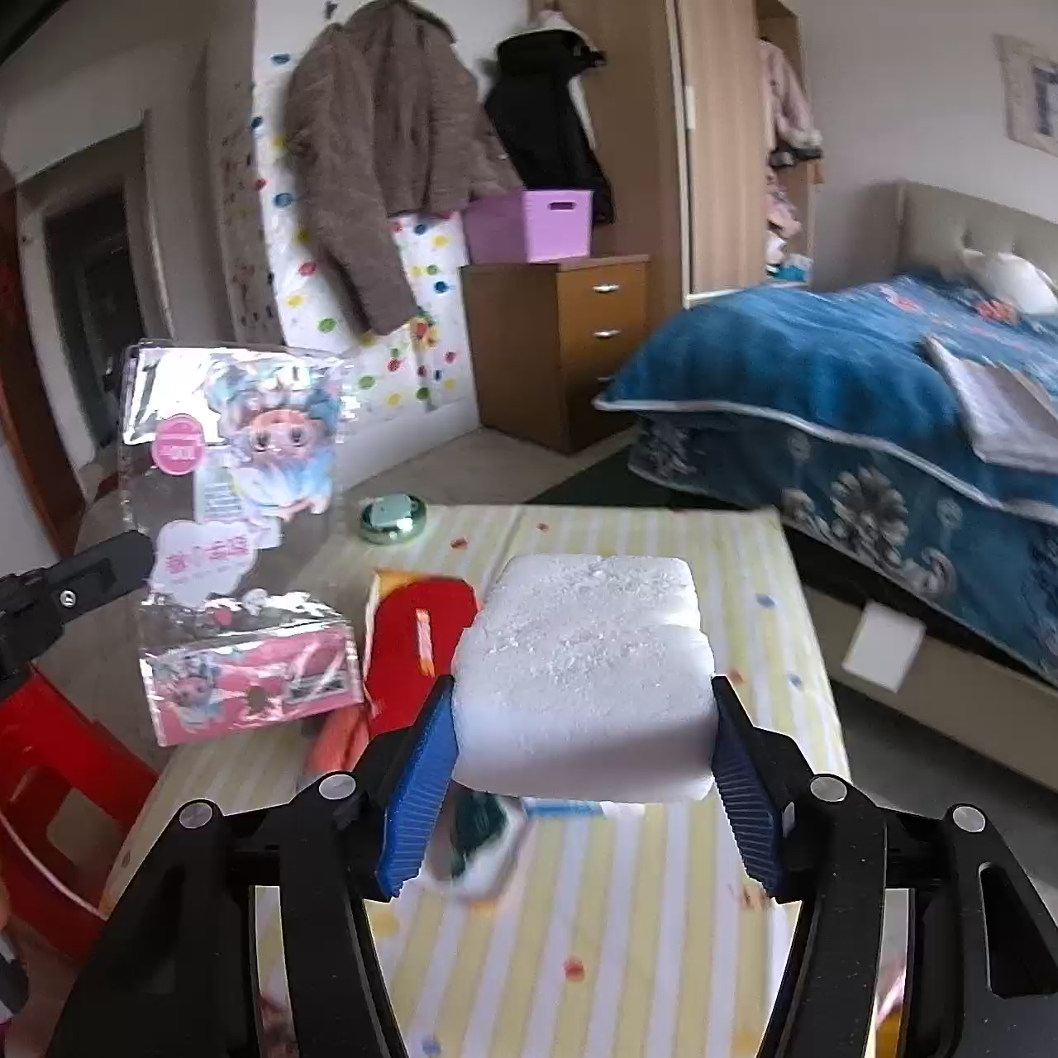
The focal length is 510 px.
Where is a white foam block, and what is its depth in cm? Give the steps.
Position in the image: (588, 662)
Edge pixels: (454, 679), (712, 679)
Size in the image = 712 - 454 = 258 px
Real size ~ 6.0 cm
Distance from the camera = focal length * real size / size in the image = 510 * 6.0 / 258 = 11.9 cm
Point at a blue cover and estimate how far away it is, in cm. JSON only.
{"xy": [948, 431], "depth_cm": 36.4}
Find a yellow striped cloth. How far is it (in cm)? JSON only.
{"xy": [659, 910], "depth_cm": 20.5}
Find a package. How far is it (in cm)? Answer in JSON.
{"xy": [233, 530], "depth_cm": 14.2}
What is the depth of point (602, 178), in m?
1.272
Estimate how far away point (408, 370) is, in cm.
145.3
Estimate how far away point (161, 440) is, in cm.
11.8
